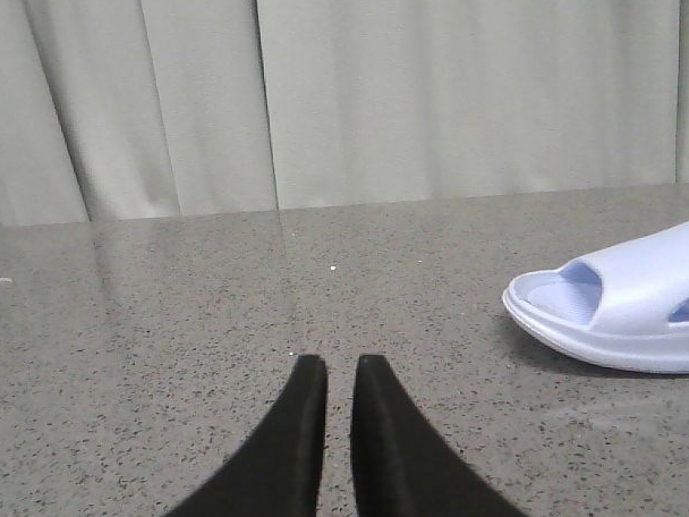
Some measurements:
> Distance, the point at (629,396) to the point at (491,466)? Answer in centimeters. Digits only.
8.7
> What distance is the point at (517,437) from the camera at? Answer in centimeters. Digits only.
25.8
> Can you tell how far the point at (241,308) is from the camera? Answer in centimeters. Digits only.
41.1
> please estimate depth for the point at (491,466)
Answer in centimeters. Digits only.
24.2
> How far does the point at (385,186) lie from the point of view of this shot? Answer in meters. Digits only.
0.636
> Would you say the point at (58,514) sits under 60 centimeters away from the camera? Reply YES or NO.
YES
